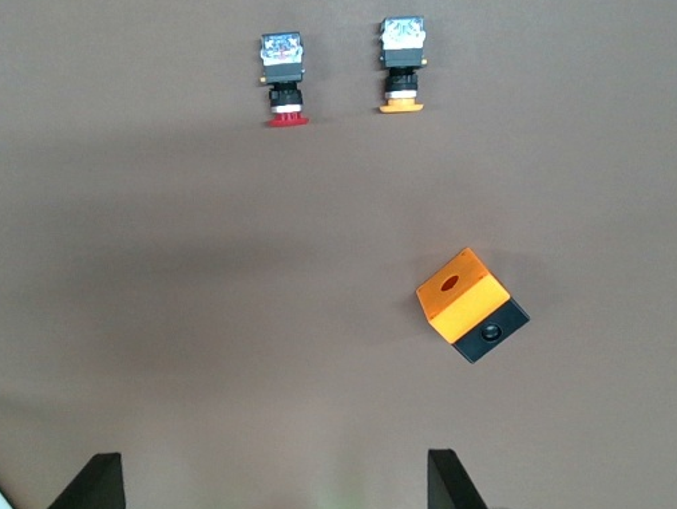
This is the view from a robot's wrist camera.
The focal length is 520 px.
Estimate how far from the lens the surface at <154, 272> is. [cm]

53.8 cm.

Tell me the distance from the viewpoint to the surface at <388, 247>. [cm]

53.9 cm.

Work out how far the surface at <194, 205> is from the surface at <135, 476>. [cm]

36.6 cm.

